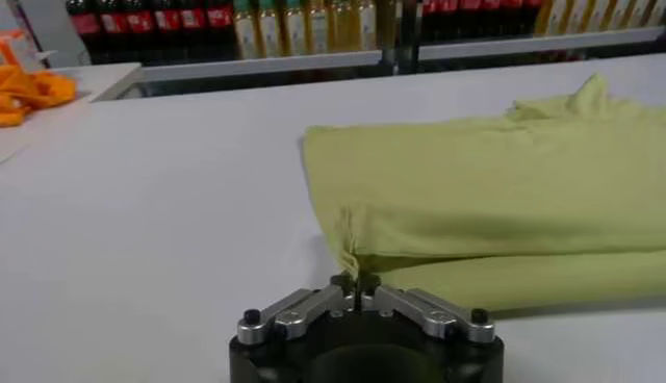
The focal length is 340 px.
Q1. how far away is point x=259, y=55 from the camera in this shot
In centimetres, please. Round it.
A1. Looks like 104 cm.

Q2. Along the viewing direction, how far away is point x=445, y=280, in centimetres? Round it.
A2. 24 cm.

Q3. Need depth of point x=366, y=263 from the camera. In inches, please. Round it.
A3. Depth: 10 in.

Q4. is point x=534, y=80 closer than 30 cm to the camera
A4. nope

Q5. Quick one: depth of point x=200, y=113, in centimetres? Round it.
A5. That's 50 cm.

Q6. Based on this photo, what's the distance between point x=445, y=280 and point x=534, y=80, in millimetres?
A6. Around 485 mm.

